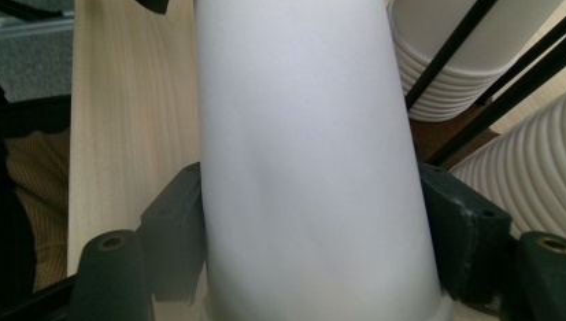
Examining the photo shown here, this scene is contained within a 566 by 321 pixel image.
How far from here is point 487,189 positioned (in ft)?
0.415

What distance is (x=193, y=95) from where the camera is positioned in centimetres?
19.5

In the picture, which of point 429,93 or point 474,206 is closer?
point 474,206

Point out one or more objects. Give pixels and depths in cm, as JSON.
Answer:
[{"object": "cup", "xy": [311, 161], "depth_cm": 5.5}]

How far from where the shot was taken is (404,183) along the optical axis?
0.061 meters

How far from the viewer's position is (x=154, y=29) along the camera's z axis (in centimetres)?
21.7

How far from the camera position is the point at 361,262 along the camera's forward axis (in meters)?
0.053

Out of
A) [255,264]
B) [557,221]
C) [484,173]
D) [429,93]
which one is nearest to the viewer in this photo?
[255,264]

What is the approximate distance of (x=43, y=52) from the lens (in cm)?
99.0

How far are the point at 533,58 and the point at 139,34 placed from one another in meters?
0.249

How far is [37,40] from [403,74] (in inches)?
50.59

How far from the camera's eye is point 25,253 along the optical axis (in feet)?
0.681

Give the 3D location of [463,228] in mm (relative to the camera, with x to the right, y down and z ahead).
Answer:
(37, 14, 60)

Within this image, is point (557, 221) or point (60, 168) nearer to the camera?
point (557, 221)

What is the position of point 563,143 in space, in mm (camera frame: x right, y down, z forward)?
(92, -6, 96)

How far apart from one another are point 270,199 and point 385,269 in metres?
0.025

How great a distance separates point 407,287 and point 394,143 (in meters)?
0.028

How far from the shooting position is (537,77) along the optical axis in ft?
0.319
